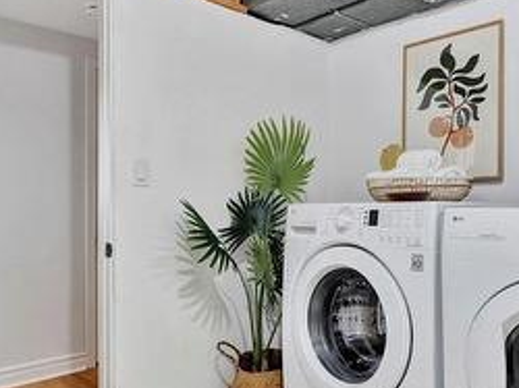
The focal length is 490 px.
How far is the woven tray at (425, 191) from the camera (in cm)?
176.9
